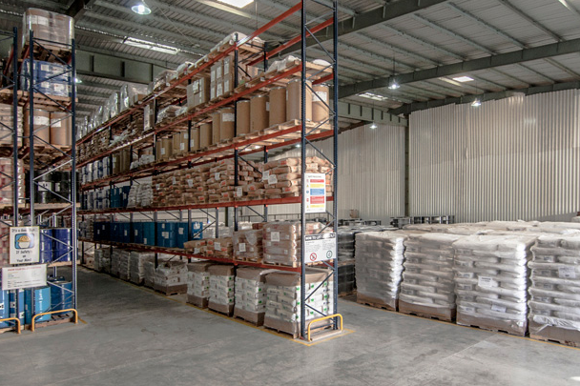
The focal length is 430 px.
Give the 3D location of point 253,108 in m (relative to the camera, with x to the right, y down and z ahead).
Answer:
(-0.74, -1.74, 8.67)

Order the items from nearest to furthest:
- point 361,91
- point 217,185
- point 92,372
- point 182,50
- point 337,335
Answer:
1. point 92,372
2. point 337,335
3. point 217,185
4. point 182,50
5. point 361,91

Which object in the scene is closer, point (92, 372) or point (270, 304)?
point (92, 372)

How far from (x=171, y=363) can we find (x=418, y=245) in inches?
197

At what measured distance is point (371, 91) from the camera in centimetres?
2017

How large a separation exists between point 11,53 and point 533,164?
18.8 metres

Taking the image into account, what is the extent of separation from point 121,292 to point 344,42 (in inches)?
410

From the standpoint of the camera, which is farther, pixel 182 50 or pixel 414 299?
pixel 182 50

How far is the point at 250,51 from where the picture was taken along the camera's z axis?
9410 millimetres

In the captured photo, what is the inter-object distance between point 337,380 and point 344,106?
17175 millimetres

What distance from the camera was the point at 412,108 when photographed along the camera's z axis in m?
23.0

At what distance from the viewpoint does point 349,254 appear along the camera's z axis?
12124 mm

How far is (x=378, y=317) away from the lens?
28.3ft

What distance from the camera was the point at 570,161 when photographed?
56.1 ft

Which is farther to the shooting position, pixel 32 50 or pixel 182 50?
pixel 182 50

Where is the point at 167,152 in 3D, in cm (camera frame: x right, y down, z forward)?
(-350, -116, 1230)

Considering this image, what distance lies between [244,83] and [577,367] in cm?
726

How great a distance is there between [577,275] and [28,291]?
9803 mm

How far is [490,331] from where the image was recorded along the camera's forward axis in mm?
7452

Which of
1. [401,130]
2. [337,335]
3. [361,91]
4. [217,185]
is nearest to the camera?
[337,335]

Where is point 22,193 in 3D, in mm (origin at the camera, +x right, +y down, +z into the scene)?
(-6015, -10, 9773)

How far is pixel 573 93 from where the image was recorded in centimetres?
1724

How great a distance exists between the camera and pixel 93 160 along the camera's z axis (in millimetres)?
17665
